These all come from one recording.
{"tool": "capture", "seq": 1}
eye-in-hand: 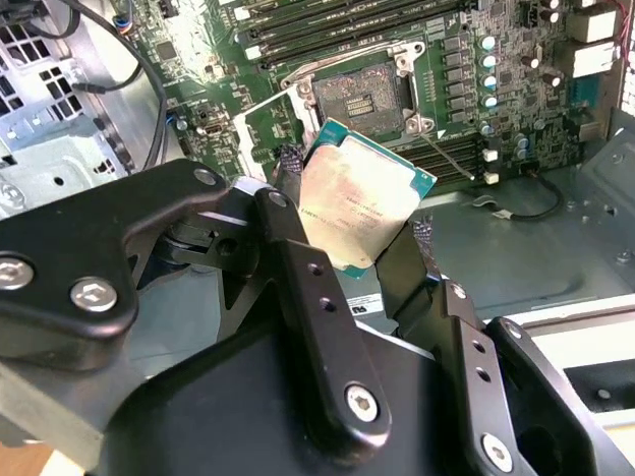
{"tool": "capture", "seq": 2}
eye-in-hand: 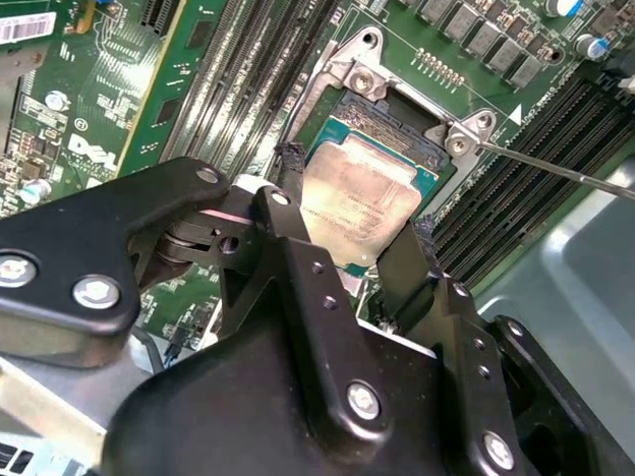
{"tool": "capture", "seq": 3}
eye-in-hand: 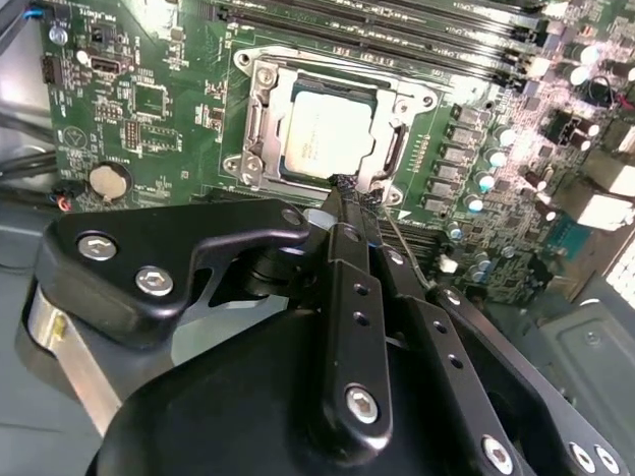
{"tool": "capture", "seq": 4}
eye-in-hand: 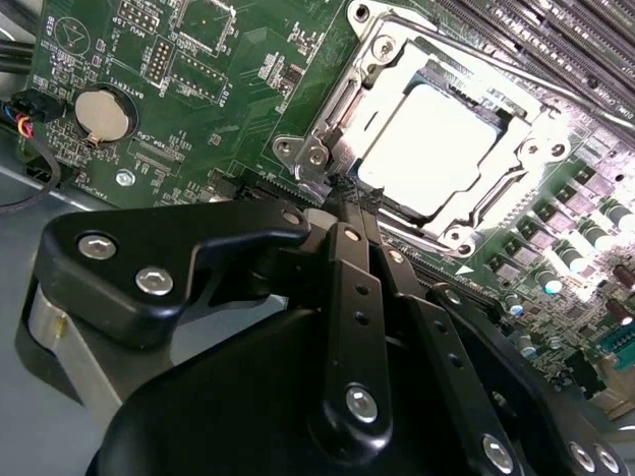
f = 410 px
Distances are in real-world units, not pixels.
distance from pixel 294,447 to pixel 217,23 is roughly 14 centimetres
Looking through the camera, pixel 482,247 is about 19 centimetres away.
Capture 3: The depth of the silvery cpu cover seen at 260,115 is 20 centimetres.
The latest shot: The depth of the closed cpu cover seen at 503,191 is 16 centimetres.
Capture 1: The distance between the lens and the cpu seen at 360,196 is 14 centimetres.
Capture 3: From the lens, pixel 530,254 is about 25 centimetres away.
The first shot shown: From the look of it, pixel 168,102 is 30 centimetres from the camera.
